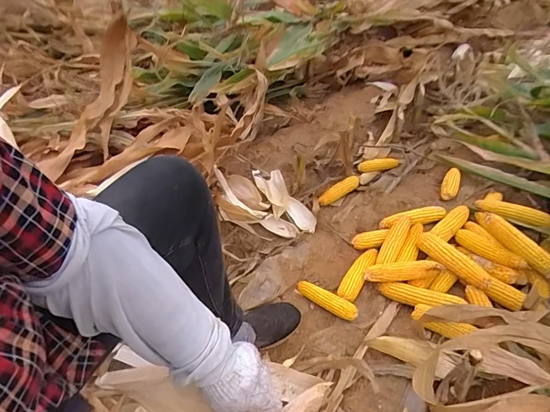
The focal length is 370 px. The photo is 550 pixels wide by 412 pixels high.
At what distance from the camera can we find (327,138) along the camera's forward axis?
135.3cm

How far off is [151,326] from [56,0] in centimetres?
208.2

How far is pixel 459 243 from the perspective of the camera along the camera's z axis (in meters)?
1.010

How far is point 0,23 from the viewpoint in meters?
1.771

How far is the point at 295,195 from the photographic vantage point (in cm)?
125.5

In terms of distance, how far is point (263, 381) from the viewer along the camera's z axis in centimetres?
50.6

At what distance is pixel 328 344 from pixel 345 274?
0.194 meters

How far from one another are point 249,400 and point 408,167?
0.992 m

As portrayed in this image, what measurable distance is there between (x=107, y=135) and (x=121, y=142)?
5.0 cm

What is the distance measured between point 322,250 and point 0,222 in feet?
2.724

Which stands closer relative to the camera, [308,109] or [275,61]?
[275,61]

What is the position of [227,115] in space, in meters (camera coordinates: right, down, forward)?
(-0.166, -0.319, 1.293)

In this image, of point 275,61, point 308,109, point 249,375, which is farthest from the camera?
point 308,109

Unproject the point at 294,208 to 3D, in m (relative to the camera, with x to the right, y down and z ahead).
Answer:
(0.064, 0.007, 1.209)

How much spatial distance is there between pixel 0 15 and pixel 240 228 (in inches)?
66.75

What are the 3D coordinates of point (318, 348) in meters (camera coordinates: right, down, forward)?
(0.099, 0.328, 0.843)

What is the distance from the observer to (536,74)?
1.772 metres

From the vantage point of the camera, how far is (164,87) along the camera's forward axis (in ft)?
5.247

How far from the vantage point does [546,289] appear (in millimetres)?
886

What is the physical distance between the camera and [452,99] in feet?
4.922

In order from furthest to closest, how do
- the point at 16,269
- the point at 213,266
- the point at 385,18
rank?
the point at 385,18 → the point at 213,266 → the point at 16,269

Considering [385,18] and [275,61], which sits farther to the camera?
[385,18]
